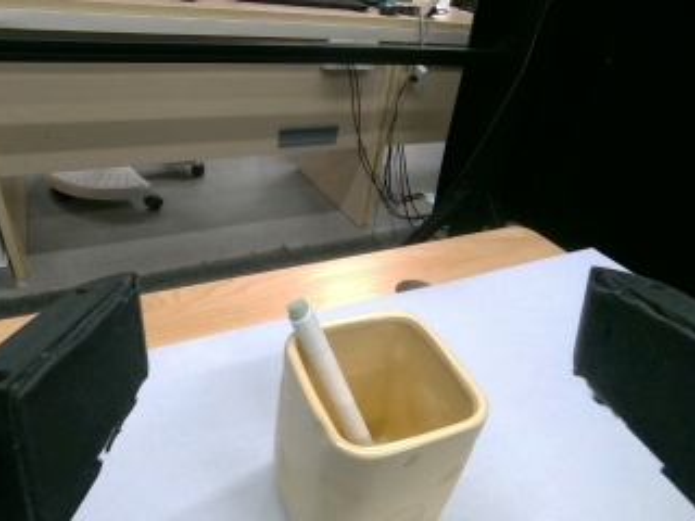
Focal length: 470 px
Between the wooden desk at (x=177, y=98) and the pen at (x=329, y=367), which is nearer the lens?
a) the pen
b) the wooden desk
a
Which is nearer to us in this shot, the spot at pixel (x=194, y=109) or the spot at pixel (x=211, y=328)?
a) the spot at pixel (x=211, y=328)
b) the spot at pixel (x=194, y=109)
a
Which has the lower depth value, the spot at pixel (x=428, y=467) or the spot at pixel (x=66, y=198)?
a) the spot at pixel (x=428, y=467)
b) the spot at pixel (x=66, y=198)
a
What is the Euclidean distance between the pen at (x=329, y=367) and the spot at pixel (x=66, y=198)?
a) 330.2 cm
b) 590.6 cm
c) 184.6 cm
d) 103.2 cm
c
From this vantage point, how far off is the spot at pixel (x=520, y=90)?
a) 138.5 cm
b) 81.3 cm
a
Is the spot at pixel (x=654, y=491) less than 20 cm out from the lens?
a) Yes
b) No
b
